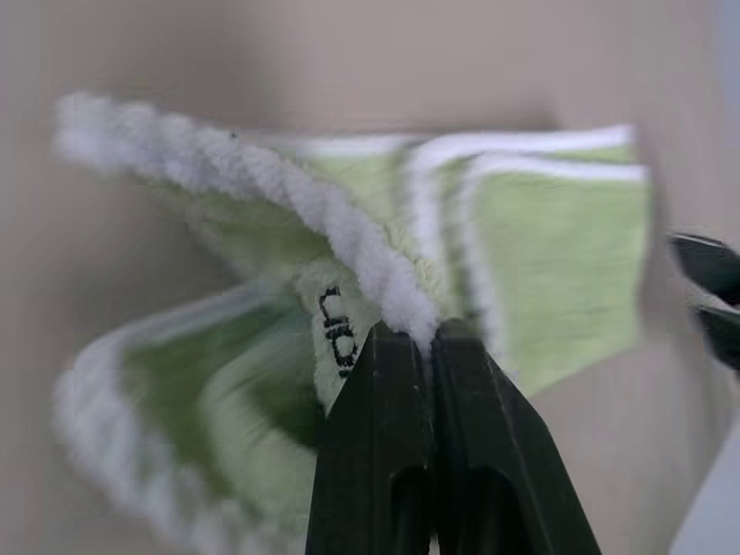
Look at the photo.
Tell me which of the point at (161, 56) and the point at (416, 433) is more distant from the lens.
point at (161, 56)
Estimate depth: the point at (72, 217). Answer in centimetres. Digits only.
10.2
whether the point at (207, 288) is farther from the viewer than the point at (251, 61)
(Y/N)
N
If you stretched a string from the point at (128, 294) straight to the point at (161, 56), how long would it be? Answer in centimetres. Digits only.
6.2
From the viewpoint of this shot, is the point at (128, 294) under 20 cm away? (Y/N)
Y
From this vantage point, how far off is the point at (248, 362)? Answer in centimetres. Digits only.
11.1
